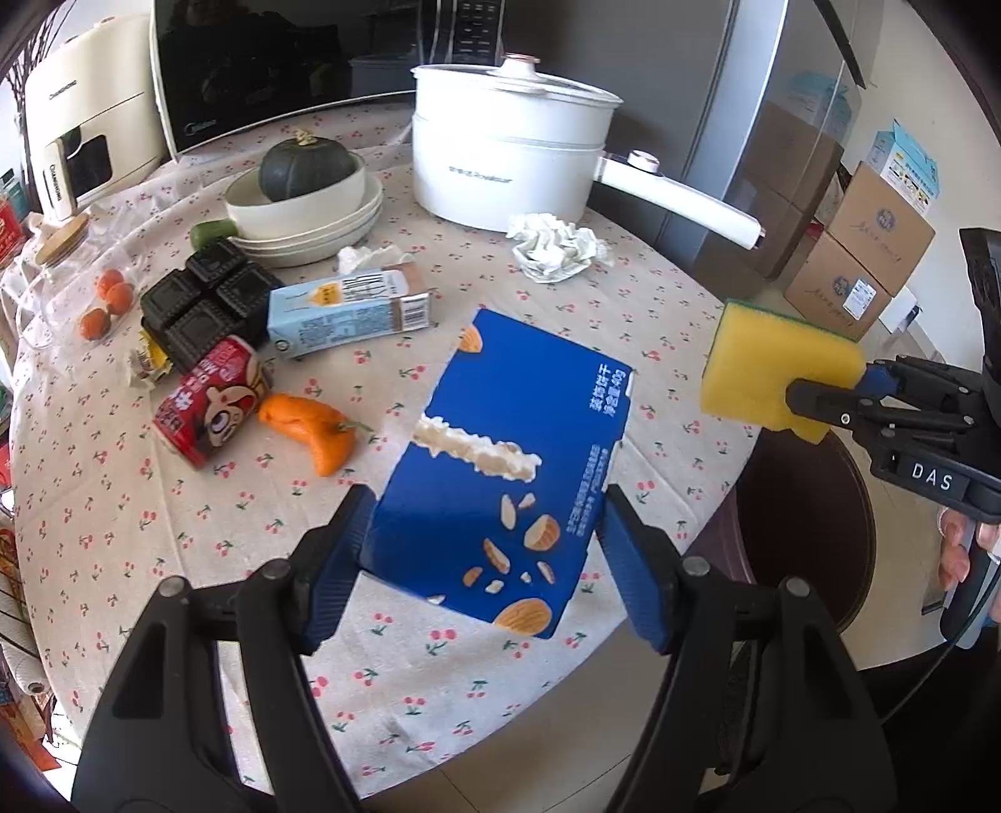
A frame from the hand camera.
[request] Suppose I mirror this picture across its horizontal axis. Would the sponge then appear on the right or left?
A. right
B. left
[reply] A
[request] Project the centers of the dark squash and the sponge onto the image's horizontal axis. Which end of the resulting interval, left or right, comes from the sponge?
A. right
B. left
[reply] A
